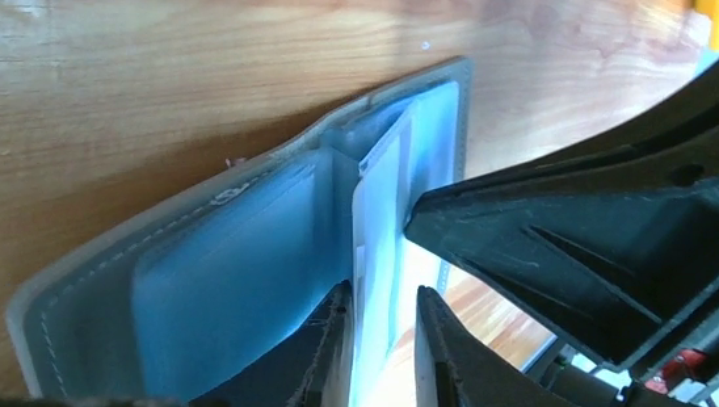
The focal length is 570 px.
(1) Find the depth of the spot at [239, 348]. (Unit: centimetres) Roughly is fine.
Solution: Maybe 13 centimetres.
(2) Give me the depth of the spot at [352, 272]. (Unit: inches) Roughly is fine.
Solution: It's 6 inches away.
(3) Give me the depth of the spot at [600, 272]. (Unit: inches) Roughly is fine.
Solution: It's 6 inches away.
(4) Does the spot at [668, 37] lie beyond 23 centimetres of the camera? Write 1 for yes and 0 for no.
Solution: 1
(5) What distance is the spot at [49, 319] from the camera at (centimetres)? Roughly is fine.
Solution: Looks like 10 centimetres.
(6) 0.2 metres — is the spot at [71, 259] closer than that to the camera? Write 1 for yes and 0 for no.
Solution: 1
